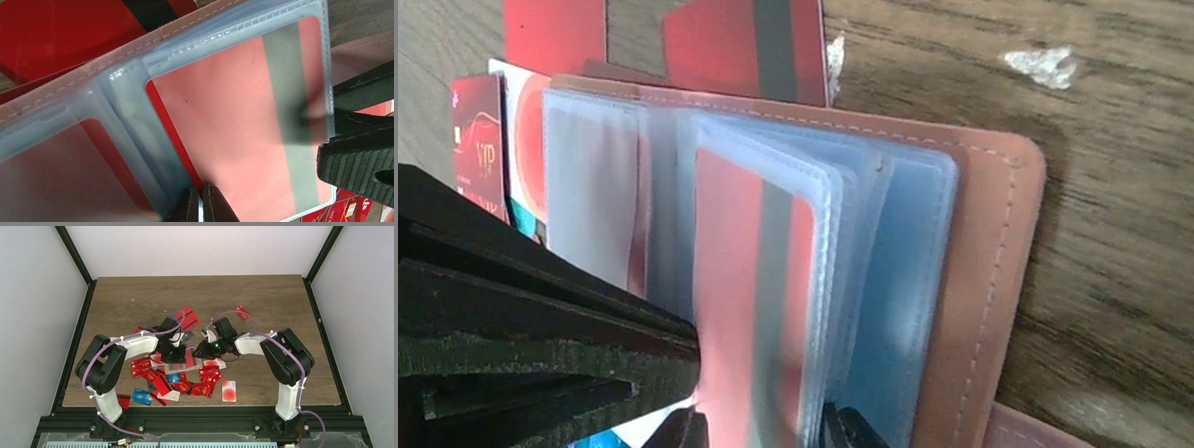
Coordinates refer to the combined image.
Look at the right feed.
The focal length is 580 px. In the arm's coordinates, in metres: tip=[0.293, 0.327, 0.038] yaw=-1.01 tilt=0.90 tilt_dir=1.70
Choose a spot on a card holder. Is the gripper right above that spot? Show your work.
Card holder: at (991, 308)
Where the gripper would land: (778, 436)
Offset right in the image: about 0.028 m
Offset up in the image: about 0.025 m
Image right, in the arm's axes = (cos(yaw), sin(yaw)) = (cos(-1.01), sin(-1.01)) = (0.532, -0.847)
Image up, in the arm's axes = (-sin(yaw), cos(yaw)) = (0.847, 0.532)
Move = offset right * image right + offset up * image up = 0.028 * (0.532, -0.847) + 0.025 * (0.847, 0.532) = (0.036, -0.010) m
New position = tip + move = (0.293, 0.327) + (0.036, -0.010) = (0.329, 0.317) m
Length of the move = sqrt(0.036^2 + (-0.010)^2) = 0.037 m
Lined up (within 0.02 m)? 0.037 >= 0.02, so no
